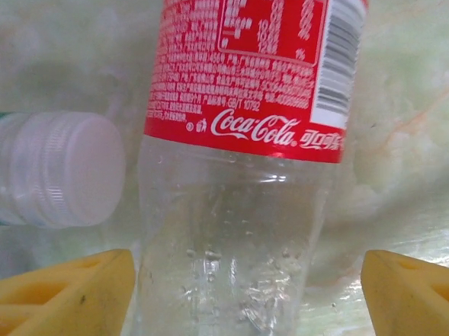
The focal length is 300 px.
Prompt: Cropping steadily from the left border, which object starts losing pixels first: the red label near x=256, y=56 or the small bottle near x=63, y=157?
Response: the small bottle

Prompt: From the camera's view, if a tape measure were pulled out from the gripper to reach the small bottle near x=63, y=157, which way would it extend, left or right?
Response: left

